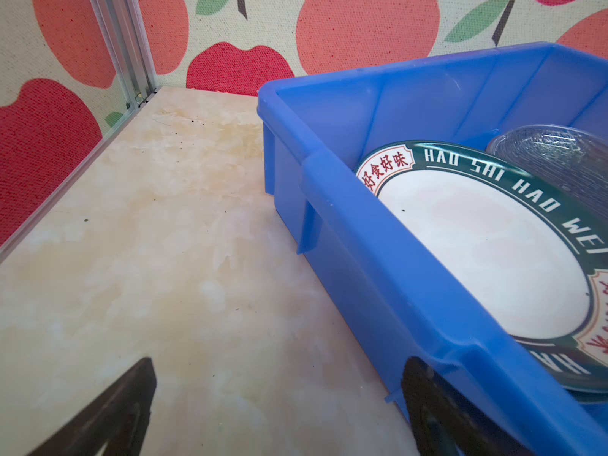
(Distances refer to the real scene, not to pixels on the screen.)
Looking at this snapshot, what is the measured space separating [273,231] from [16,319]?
176 mm

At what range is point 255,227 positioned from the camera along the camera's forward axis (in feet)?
0.70

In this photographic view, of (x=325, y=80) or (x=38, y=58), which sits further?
(x=38, y=58)

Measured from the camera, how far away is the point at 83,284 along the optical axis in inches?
6.41

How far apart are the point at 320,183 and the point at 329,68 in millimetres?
342

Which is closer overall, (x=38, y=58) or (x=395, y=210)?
(x=395, y=210)

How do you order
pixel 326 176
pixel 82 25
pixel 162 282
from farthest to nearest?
pixel 82 25 > pixel 162 282 > pixel 326 176

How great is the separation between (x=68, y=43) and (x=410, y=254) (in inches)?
16.14

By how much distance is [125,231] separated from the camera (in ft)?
0.63

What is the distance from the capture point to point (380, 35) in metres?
0.36

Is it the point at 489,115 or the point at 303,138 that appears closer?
the point at 303,138

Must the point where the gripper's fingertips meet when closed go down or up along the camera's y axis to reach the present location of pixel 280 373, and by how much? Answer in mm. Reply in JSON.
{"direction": "down", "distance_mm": 31}

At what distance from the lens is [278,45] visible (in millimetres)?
360

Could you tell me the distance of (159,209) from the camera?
212 mm

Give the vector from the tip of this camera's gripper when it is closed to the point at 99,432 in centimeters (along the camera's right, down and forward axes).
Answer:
(-4.3, 0.0, -3.3)

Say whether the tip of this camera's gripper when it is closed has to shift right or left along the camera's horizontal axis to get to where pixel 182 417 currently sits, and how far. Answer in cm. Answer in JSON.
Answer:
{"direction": "left", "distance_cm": 5.4}

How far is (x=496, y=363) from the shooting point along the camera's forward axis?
73 mm

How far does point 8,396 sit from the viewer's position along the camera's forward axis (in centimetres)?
12.1

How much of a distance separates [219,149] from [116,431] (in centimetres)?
25.2

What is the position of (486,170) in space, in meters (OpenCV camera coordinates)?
(0.154, -0.046, 0.233)

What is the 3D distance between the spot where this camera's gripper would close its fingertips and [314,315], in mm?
82

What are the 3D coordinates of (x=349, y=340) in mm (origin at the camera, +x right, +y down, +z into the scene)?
(28, 67, 168)

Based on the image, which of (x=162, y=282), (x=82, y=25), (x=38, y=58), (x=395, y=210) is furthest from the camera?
(x=82, y=25)

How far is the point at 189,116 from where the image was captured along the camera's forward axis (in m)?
0.31

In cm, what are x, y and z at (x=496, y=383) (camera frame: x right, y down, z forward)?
(5.0, 3.8, 7.3)

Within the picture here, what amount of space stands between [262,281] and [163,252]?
80 millimetres

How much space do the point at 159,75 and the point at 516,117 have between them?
1.662 ft
